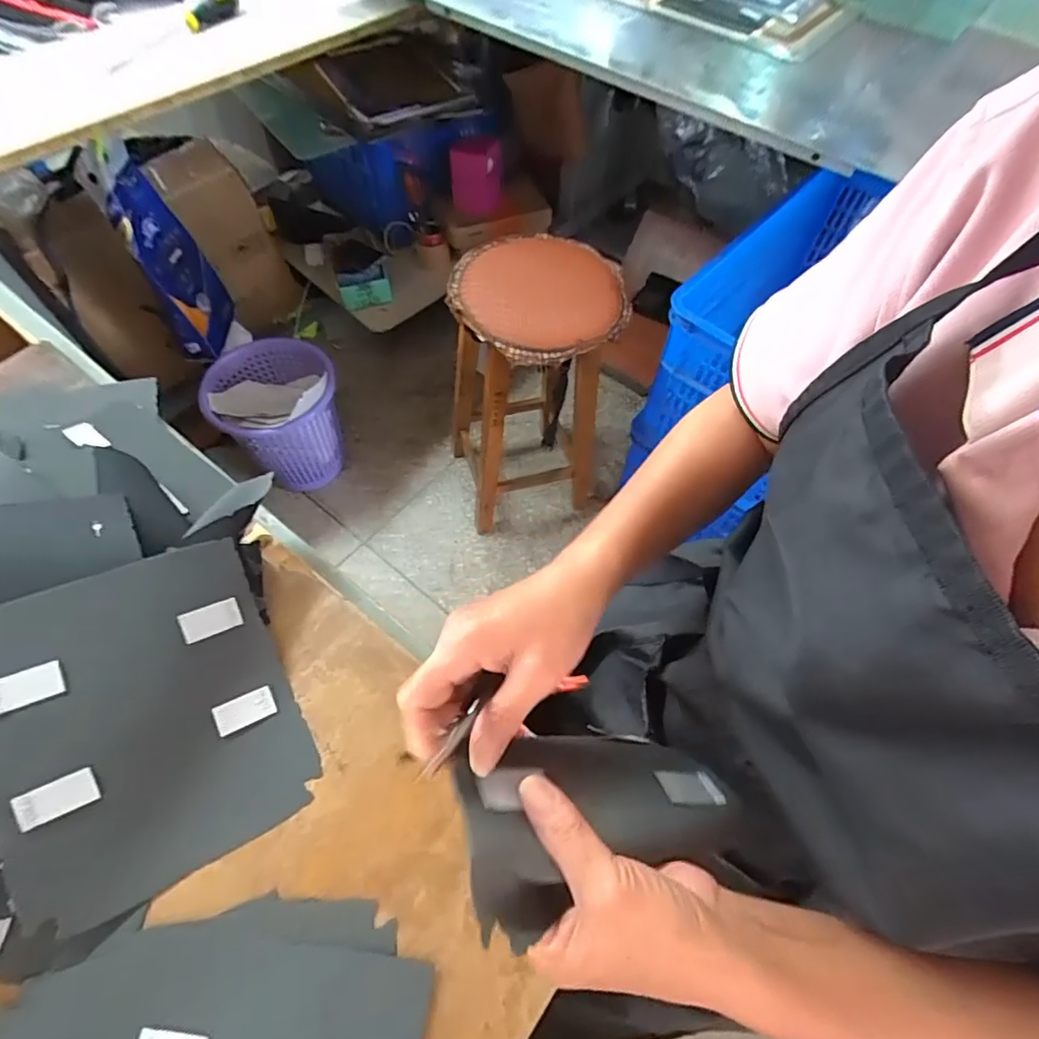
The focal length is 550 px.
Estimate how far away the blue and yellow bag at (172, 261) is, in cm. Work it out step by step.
Edge pixels: (122, 170), (223, 351)
Real size ≈ 47.1 cm
Apparent size = √((223 − 122)² + (351 − 170)²) = 207 px
Depth = focal length × real size / apparent size = 550 × 47.1 / 207 = 125.1 cm
